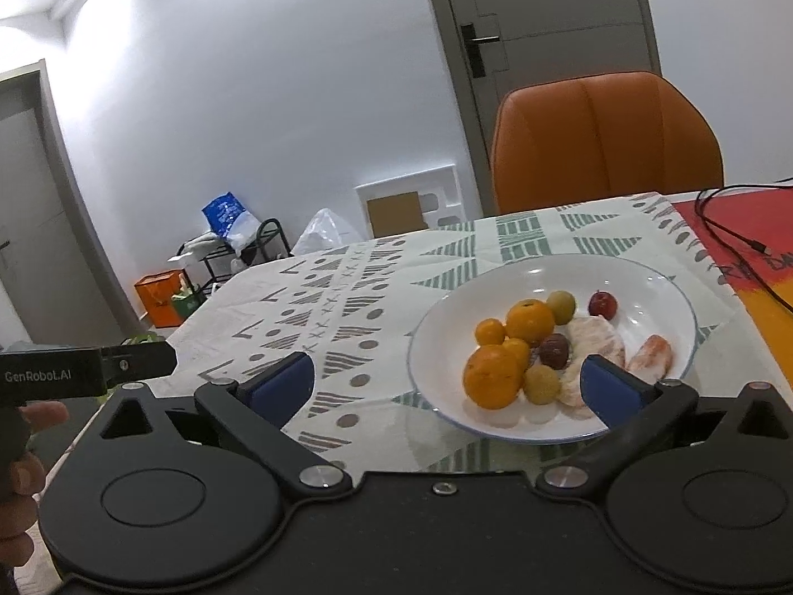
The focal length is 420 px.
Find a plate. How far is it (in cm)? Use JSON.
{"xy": [654, 305], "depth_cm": 28.9}
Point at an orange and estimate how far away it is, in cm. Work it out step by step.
Position in the image: (493, 375)
Endpoints: (470, 356), (514, 400)
Size in the image = sqrt((514 - 470)^2 + (400 - 356)^2) = 62 px
Physical size: about 4.1 cm
Depth = focal length * physical size / size in the image = 420 * 4.1 / 62 = 27.8 cm
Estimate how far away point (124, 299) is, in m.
2.182
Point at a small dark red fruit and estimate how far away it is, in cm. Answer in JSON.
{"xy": [601, 305], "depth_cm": 31.5}
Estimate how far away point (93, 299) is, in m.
2.013
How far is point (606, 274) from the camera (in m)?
0.335
